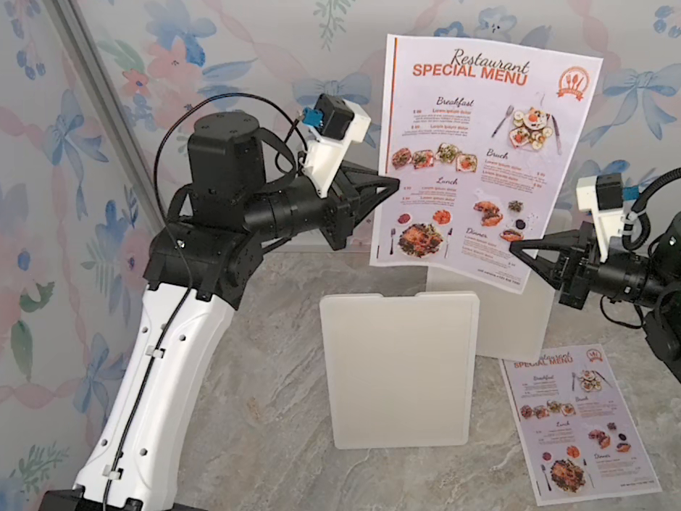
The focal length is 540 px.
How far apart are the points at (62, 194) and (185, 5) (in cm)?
36.4
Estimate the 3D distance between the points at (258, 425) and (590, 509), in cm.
57.6
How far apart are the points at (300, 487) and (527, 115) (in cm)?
66.6
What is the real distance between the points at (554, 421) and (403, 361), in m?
0.330
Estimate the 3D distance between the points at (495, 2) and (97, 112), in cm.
71.2
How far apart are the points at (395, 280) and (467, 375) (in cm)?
39.3
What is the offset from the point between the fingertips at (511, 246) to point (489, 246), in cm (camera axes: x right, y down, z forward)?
-2.5, -0.2, 1.4
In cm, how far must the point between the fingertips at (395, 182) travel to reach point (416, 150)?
4.5
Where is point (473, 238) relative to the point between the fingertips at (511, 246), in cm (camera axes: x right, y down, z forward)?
-4.5, -1.2, 1.8
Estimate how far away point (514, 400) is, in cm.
99.2
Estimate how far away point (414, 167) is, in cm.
61.2
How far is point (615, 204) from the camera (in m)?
0.586
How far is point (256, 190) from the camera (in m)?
0.511
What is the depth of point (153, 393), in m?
0.432
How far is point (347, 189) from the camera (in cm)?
54.3
